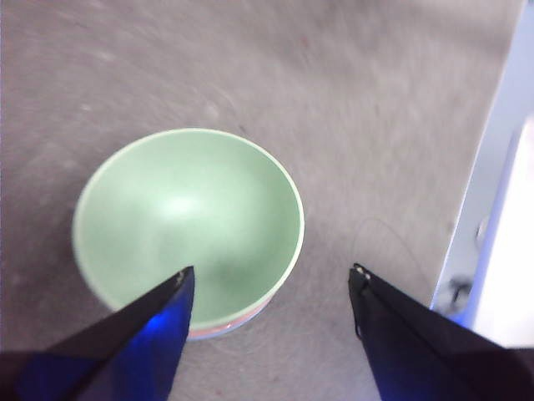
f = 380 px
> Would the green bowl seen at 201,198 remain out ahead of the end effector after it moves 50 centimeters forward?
no
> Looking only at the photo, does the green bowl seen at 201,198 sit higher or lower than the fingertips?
The green bowl seen at 201,198 is higher in the photo.
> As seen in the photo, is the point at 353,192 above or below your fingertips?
In the photo, the point at 353,192 is above the fingertips.
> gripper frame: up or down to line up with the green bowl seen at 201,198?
You'd move down.
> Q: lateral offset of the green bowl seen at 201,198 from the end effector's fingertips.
2.6 inches to the left or so.
